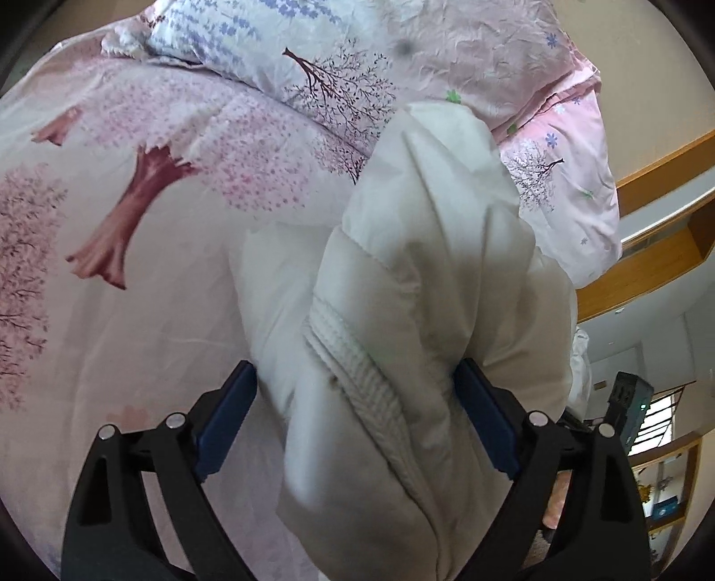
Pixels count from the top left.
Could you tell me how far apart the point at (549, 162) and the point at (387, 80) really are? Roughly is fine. 31 cm
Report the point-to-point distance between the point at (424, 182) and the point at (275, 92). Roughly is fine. 20 cm
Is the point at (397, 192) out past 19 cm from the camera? Nope
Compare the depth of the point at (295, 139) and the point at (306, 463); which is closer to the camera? The point at (306, 463)
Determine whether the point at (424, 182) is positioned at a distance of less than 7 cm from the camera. Nope
